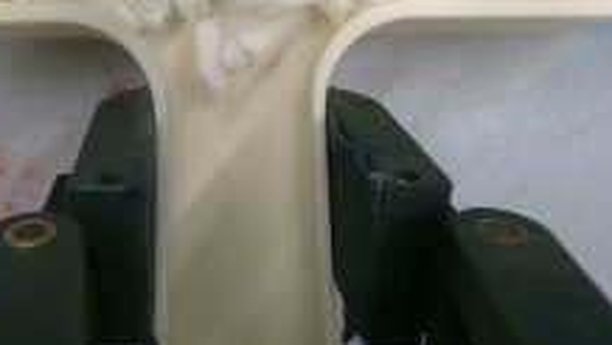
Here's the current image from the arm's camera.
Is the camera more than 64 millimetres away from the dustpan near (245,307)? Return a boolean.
True
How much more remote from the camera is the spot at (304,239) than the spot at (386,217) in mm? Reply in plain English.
by 26 millimetres
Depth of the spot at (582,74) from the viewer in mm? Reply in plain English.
The depth is 122 millimetres.
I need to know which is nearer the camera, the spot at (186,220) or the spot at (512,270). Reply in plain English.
The spot at (512,270).
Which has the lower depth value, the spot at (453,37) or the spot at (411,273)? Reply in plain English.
The spot at (411,273) is closer.
